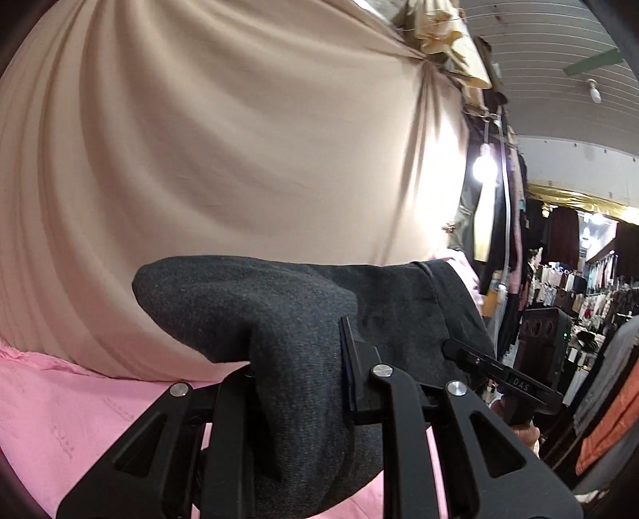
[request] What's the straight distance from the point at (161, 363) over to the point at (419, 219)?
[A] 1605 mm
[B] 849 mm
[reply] B
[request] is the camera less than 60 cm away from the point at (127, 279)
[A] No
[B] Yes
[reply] B
